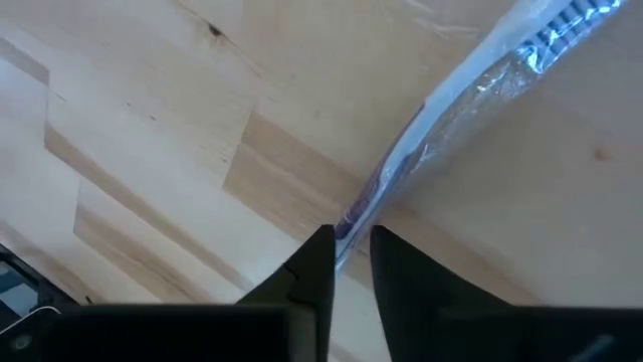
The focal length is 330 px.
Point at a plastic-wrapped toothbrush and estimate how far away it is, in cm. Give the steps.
Location: (463, 104)
Edge pixels: (437, 89), (475, 130)
Apparent size = sqrt((475 - 437)^2 + (130 - 89)^2) = 56 px
Physical size: about 1.7 cm
Distance from the camera = focal length * physical size / apparent size = 330 * 1.7 / 56 = 10.0 cm
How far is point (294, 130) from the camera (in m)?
0.12
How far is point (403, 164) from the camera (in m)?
0.10
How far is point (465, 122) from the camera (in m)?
0.10
